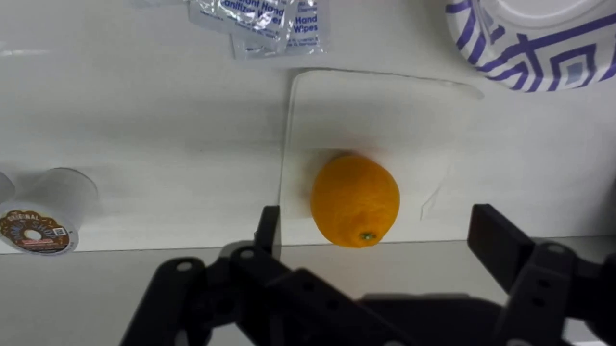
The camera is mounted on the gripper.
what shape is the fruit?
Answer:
round
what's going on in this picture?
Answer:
a black gripper is positioned over a light surface with an orange on a pale square, along with some hand wipe packets, a patterned plate or bowl, and a coffee pod.
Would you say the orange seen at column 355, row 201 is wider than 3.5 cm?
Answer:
yes
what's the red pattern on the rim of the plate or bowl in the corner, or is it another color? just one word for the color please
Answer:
purple
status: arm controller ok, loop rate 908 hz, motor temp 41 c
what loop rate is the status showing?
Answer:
908 hz
